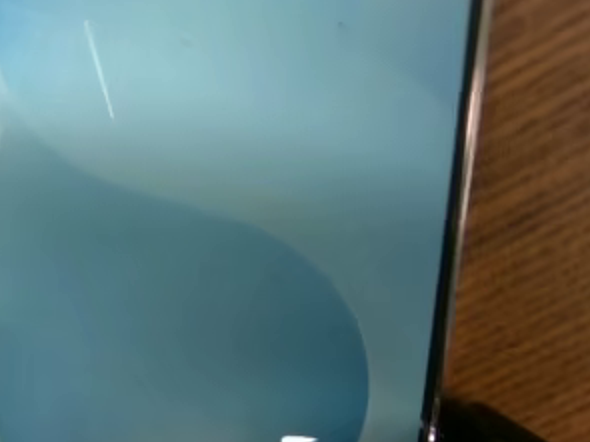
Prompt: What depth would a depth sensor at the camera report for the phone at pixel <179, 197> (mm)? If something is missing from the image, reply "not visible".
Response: 82

